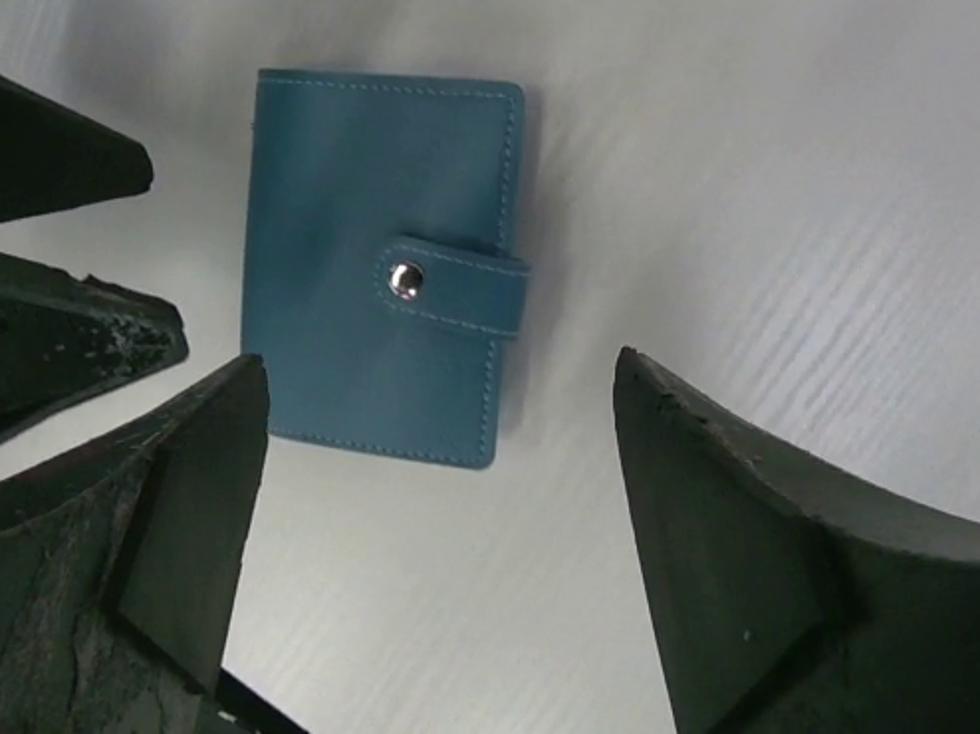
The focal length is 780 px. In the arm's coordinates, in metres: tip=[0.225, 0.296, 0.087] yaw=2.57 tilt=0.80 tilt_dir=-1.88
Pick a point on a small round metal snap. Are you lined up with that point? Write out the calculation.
Small round metal snap: at (407, 276)
Going straight down, the gripper lands at: (502, 318)
Gap right in the image: about -0.025 m
Gap up in the image: about 0.010 m
Image right, in the arm's axes = (cos(yaw), sin(yaw)) = (cos(2.57), sin(2.57)) = (-0.841, 0.541)
Image up, in the arm's axes = (-sin(yaw), cos(yaw)) = (-0.541, -0.841)
Move = gap right * image right + gap up * image up = -0.025 * (-0.841, 0.541) + 0.010 * (-0.541, -0.841) = (0.016, -0.022) m
Target = tip + move = (0.225, 0.296) + (0.016, -0.022) = (0.241, 0.274) m
Length of the move = sqrt(0.016^2 + (-0.022)^2) = 0.027 m
Lined up (within 0.02 m)? 0.027 >= 0.02, so no
